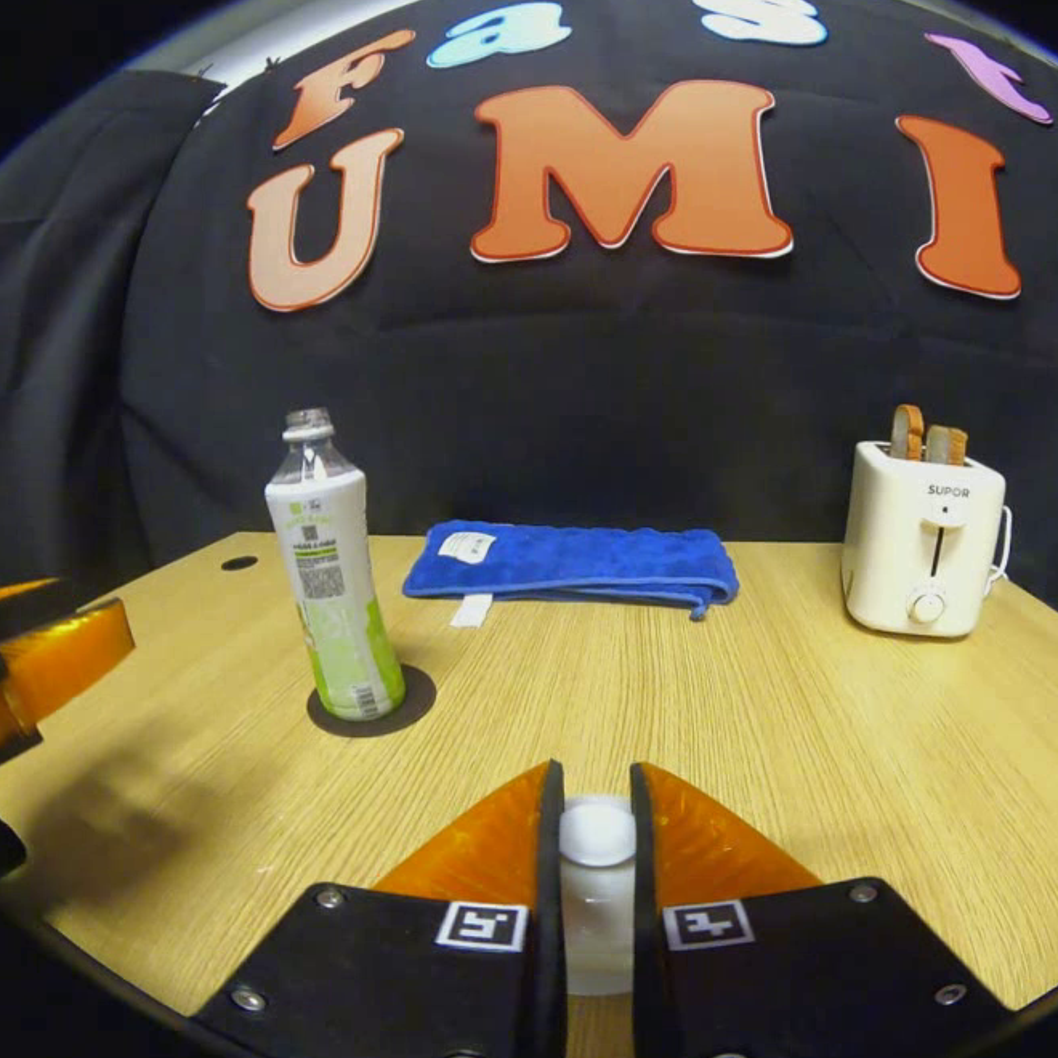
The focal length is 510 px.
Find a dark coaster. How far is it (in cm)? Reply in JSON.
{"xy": [396, 720], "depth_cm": 28.8}
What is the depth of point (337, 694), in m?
0.273
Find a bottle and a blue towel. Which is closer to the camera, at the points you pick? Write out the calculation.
Bottle: pixel (318, 484), depth ≈ 23.2 cm
Blue towel: pixel (645, 565), depth ≈ 49.9 cm
Compare the depths: 23.2 < 49.9
Answer: bottle
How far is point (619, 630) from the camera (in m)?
0.422
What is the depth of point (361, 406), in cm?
60.7
